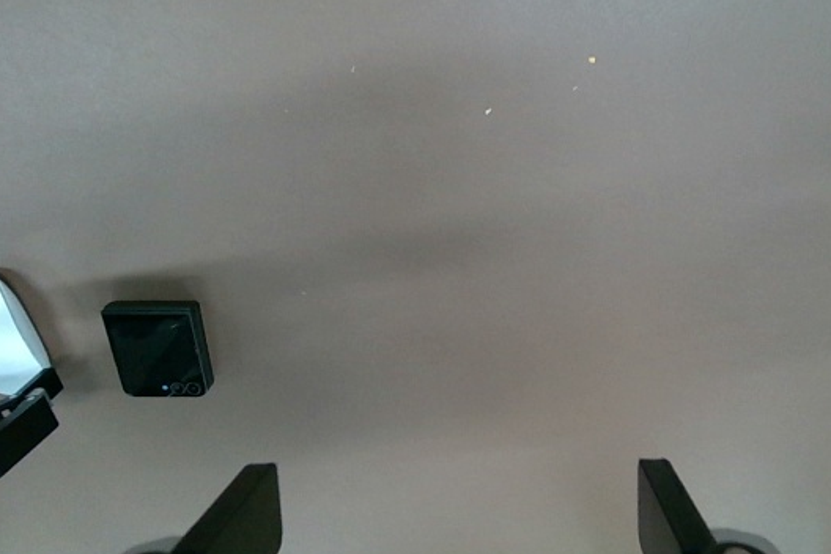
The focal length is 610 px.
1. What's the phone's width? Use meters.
0.075 m
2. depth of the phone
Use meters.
0.487 m
